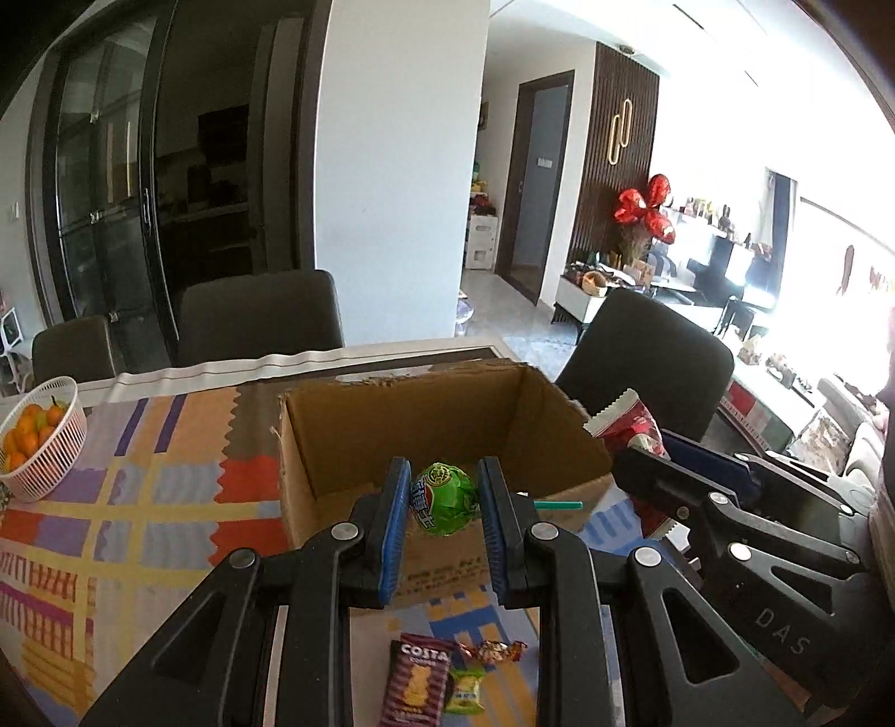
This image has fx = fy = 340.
(1) If the arm drove the camera straight at either of the green-wrapped lollipop or the red snack pack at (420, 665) at the same speed, which would leave more time to stop before impact?
Solution: The red snack pack
(2) If you read the image row by row starting at the bottom edge, which of the red snack pack or the green-wrapped lollipop comes up first?
Solution: The red snack pack
